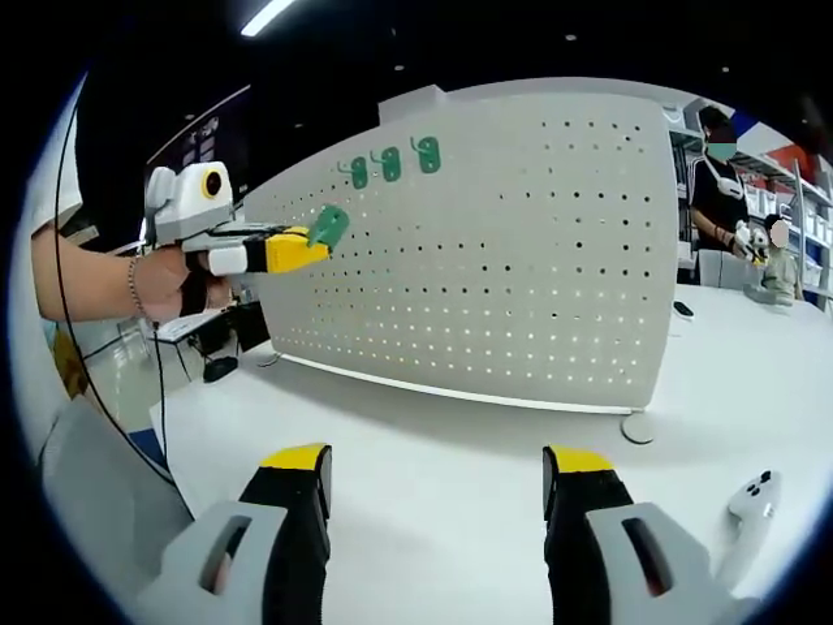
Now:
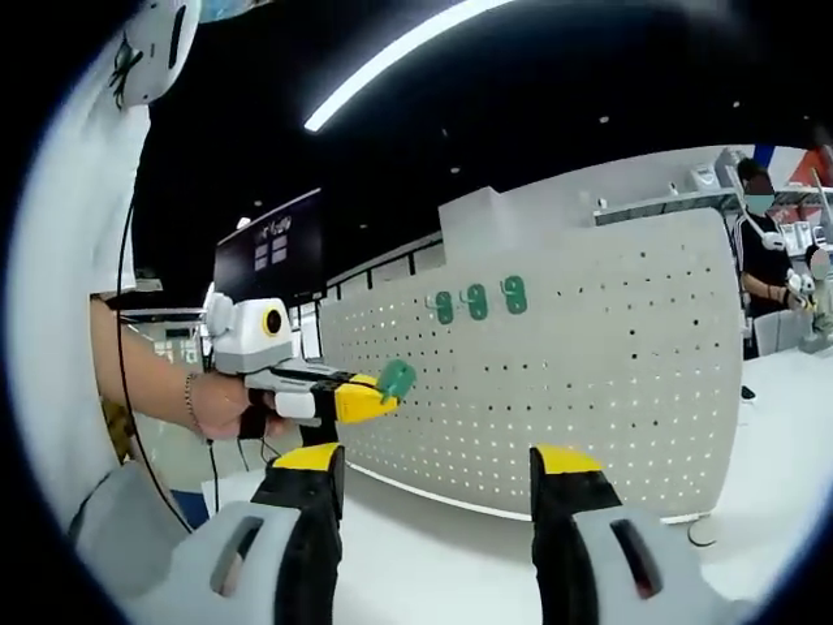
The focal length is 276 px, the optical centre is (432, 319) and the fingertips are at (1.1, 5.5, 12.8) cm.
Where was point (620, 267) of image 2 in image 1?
[541, 134]
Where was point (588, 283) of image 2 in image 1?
[506, 145]
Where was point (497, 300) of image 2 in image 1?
[411, 160]
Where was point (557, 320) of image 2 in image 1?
[472, 181]
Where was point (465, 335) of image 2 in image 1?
[379, 198]
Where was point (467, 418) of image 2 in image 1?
[384, 287]
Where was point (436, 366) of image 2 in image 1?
[351, 233]
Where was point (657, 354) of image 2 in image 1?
[581, 244]
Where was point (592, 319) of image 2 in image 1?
[509, 183]
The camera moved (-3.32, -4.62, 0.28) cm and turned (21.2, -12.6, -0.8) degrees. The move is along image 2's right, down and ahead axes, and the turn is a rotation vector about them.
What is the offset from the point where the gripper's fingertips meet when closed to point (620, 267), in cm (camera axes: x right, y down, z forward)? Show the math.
Match in image 1: (541, 134)
Lens distortion: too large to triangulate
Estimated depth ≈ 23.7 cm
Right of the camera ≈ 19.8 cm
Down from the camera ≈ -5.5 cm
From the fingertips = (right, down, depth) − fingertips = (19.8, -5.5, 23.7) − (1.1, 5.5, 12.8) = (18.7, -11.0, 10.9) cm
Would the fingertips close on that exact spot? no
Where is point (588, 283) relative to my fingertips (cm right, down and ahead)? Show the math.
Match in image 1: (506, 145)
Lens distortion: too large to triangulate
Estimated depth ≈ 25.9 cm
Right of the camera ≈ 16.8 cm
Down from the camera ≈ -3.9 cm
From the fingertips = (right, down, depth) − fingertips = (16.8, -3.9, 25.9) − (1.1, 5.5, 12.8) = (15.7, -9.4, 13.1) cm
Would the fingertips close on that exact spot? no
